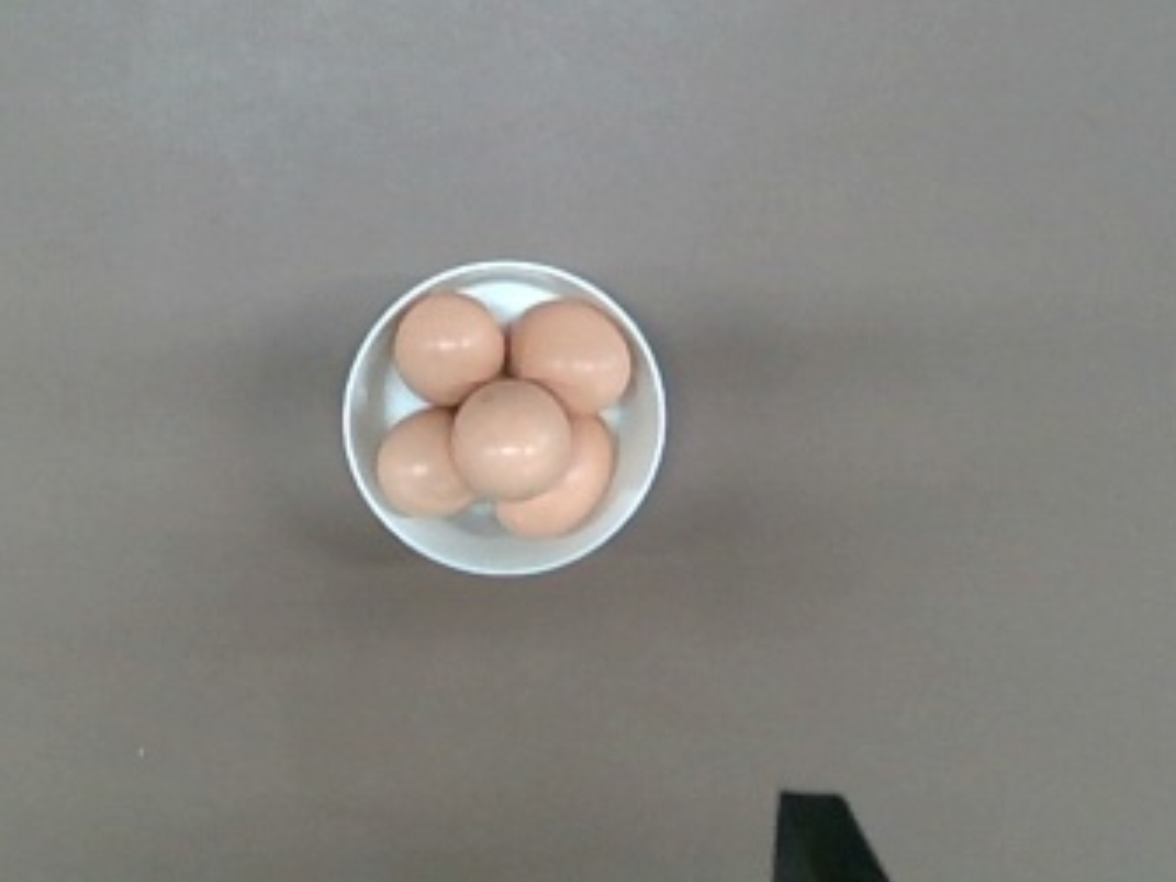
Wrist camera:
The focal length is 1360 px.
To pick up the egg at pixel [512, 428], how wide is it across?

4.2 centimetres

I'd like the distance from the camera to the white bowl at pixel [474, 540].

52.6 centimetres

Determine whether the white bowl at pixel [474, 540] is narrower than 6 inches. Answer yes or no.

Yes

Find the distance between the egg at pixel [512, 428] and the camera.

48.6 centimetres

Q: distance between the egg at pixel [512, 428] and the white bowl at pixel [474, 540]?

6.2 centimetres

